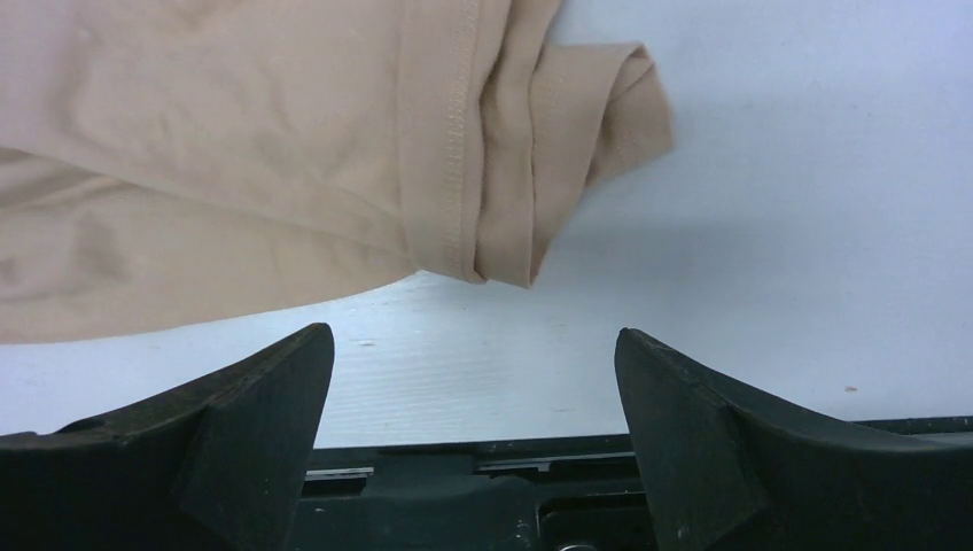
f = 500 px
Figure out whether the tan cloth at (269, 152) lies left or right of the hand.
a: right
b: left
b: left
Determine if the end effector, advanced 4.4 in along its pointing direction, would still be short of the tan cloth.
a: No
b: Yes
a: No
